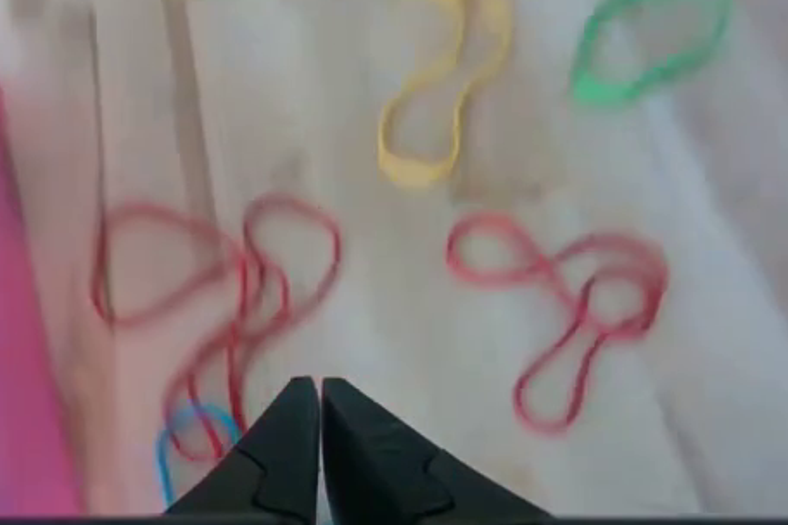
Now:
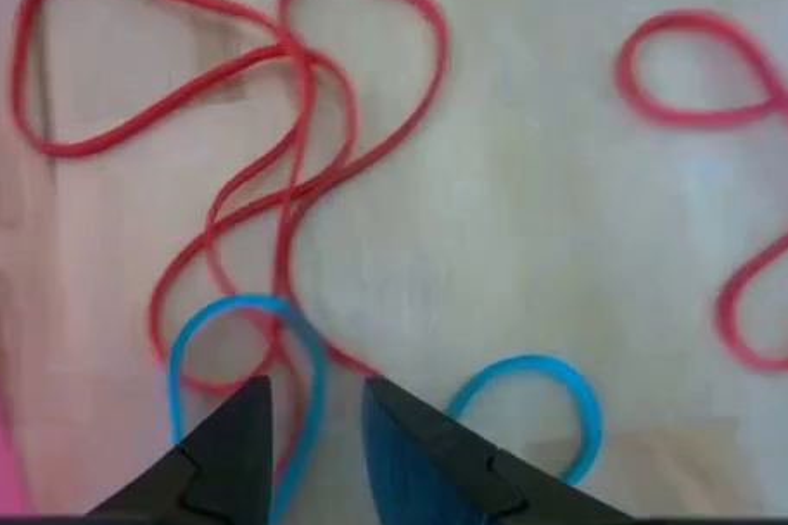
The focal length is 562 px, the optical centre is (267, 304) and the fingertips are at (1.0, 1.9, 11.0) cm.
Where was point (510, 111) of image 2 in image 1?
[381, 281]
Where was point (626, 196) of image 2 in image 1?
[454, 329]
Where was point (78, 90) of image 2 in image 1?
[129, 284]
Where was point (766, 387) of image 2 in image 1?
[549, 443]
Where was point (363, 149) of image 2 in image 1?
[293, 311]
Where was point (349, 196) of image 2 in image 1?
[283, 342]
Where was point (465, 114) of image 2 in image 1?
[354, 284]
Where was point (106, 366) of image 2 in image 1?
[141, 447]
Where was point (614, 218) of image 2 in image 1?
[447, 344]
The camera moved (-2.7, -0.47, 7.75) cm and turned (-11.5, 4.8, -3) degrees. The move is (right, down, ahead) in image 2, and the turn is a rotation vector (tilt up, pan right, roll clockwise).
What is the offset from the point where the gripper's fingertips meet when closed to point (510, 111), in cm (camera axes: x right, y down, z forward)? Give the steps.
In image 1: (381, 281)
Lens distortion: small
Without the rotation = (381, 281) rotated by (11.5, -4.8, 3) degrees = (339, 172)
Disparity in x = 339 − 510 = -171 px
Pixels from centre = 339 − 267 = 72 px
Depth = (focal length × move right − pixels from centre × move ahead) / disparity = (562 × (-2.7) − 72 × 7.75) / (-171) = (-1517.4 − 558) / (-171) = -2075.4 / (-171) = 12.1 cm
Right of the camera = (x − centre x) × depth / focal length = (510 − 267) × 12.1 / 562 = 5.2 cm
Down from the camera = (y − centre y) × depth / focal length = (111 − 304) × 12.1 / 562 = -4.2 cm
Offset = (right, down, depth) − fingertips = (5.2, -4.2, 12.1) − (1.0, 1.9, 11.0) = (4.2, -6.1, 1.1) cm
Would closing now pinch that exact spot? no
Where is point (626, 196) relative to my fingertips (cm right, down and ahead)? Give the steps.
In image 1: (454, 329)
Lens distortion: small
Without the rotation = (454, 329) rotated by (11.5, -4.8, 3) degrees = (406, 225)
Disparity in x = 406 − 626 = -220 px
Pixels from centre = 406 − 267 = 139 px
Depth = (focal length × move right − pixels from centre × move ahead) / disparity = (562 × (-2.7) − 139 × 7.75) / (-220) = (-1517.4 − 1077.25) / (-220) = -2594.65 / (-220) = 11.8 cm
Right of the camera = (x − centre x) × depth / focal length = (626 − 267) × 11.8 / 562 = 7.5 cm
Down from the camera = (y − centre y) × depth / focal length = (196 − 304) × 11.8 / 562 = -2.3 cm
Offset = (right, down, depth) − fingertips = (7.5, -2.3, 11.8) − (1.0, 1.9, 11.0) = (6.5, -4.2, 0.8) cm
Would closing now pinch that exact spot? no
